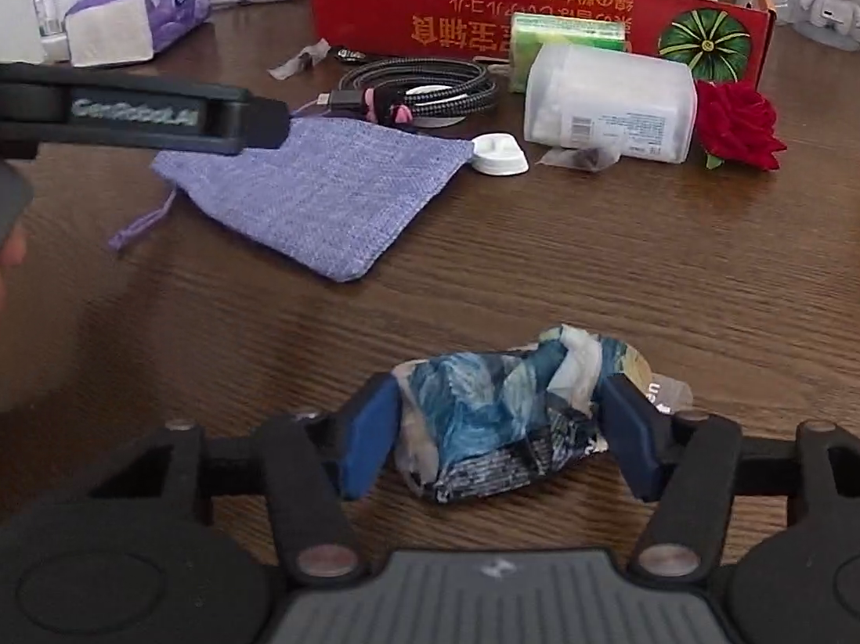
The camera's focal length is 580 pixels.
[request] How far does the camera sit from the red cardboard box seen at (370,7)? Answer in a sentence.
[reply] The camera is separated from the red cardboard box seen at (370,7) by 15.3 in.
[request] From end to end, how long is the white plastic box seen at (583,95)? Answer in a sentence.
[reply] At full length, the white plastic box seen at (583,95) measures close to 3.3 in.
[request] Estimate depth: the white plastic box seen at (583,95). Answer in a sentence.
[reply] The white plastic box seen at (583,95) sits 10.8 in from the camera.
